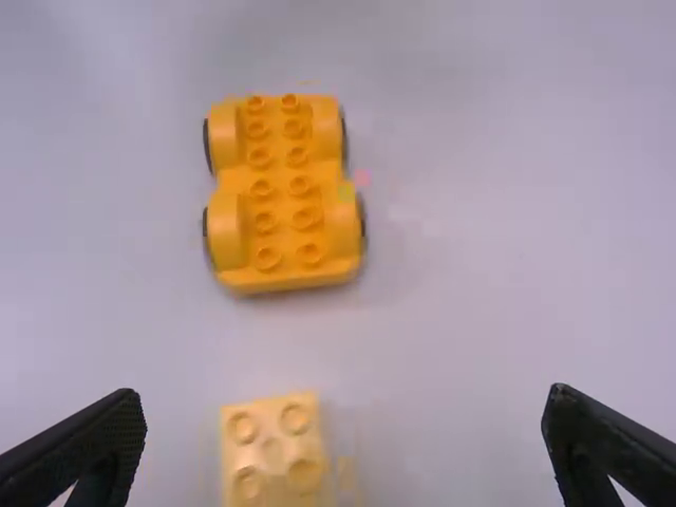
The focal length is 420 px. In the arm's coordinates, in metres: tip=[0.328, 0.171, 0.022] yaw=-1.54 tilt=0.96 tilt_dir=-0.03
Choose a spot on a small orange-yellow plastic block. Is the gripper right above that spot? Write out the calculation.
Small orange-yellow plastic block: pixel (273, 456)
Going straight down, the gripper lands at: (329, 437)
Error right in the image ≈ -0.018 m
Error up in the image ≈ -0.006 m
Image right, in the arm's axes = (cos(yaw), sin(yaw)) = (cos(-1.54), sin(-1.54)) = (0.031, -1.000)
Image up, in the arm's axes = (-sin(yaw), cos(yaw)) = (1.000, 0.031)
Move = error right * image right + error up * image up = -0.018 * (0.031, -1.000) + (-0.006) * (1.000, 0.031) = (-0.007, 0.018) m
Target = tip + move = (0.328, 0.171) + (-0.007, 0.018) = (0.321, 0.189) m
Distance to move = sqrt((-0.007)^2 + 0.018^2) = 0.019 m
Lined up (within 0.02 m)? 0.019 < 0.02, so yes
